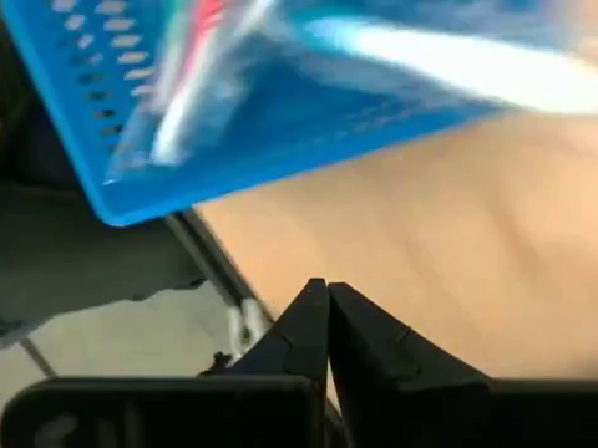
Check: the brushes at 186,96 nearer than 30 centimeters to camera?
=> Yes.
What is the true 3D distance from pixel 257,91 to the brushes at 186,96? Tell me briefly.
=> The segment joining pixel 257,91 and the brushes at 186,96 has a length of 3.3 centimeters.
I'm wondering how far pixel 449,360 is from pixel 79,148. Tell me briefly.
=> The real-world distance between pixel 79,148 and pixel 449,360 is approximately 15.7 centimeters.
